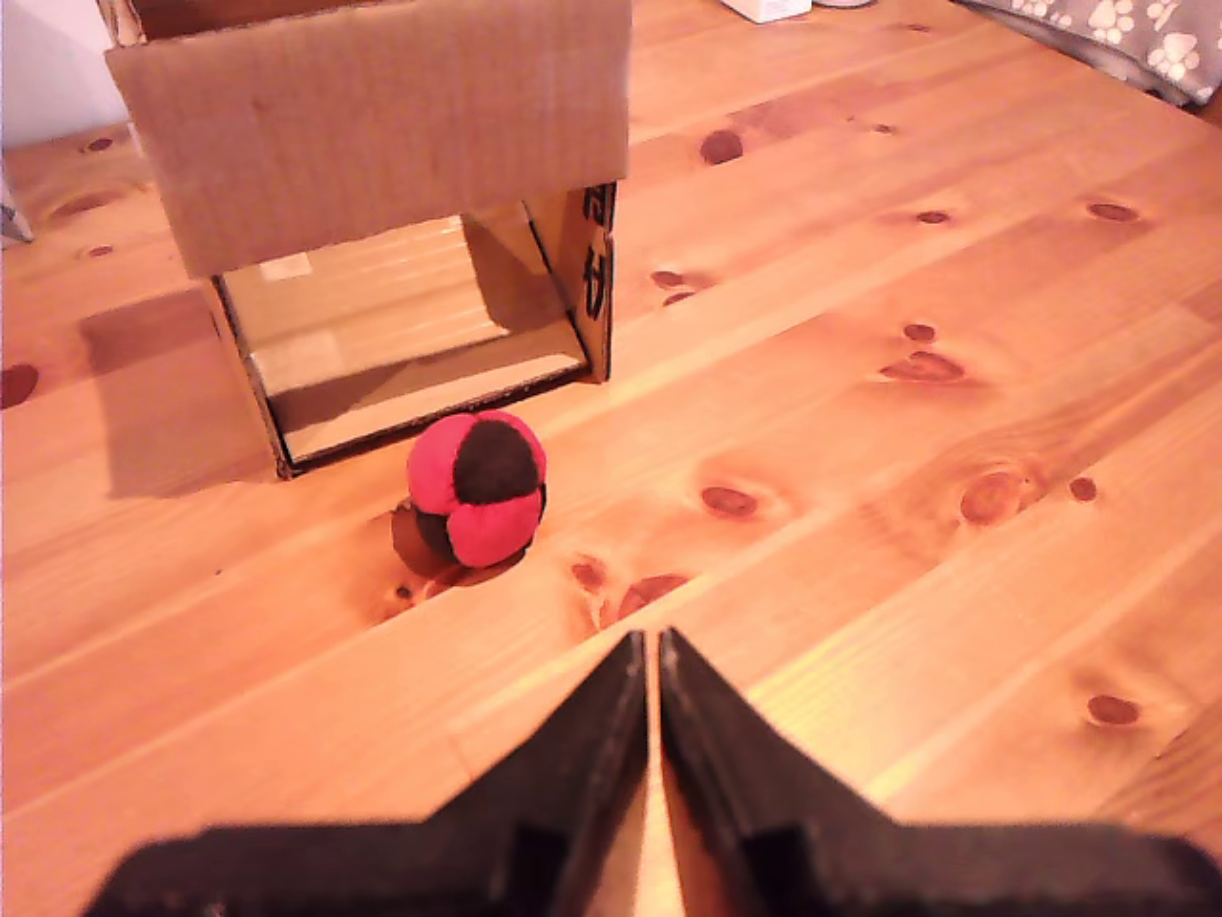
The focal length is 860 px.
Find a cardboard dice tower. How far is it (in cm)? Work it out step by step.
Location: (388, 172)
Endpoints: (176, 237), (611, 237)
Apparent span = 611 − 176 = 435 px
Physical span ≈ 15.6 cm
Depth = focal length × physical span ÷ apparent span = 860 × 15.6 ÷ 435 = 30.8 cm
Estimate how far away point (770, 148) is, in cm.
54.4
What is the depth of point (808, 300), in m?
0.444
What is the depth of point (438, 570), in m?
0.328
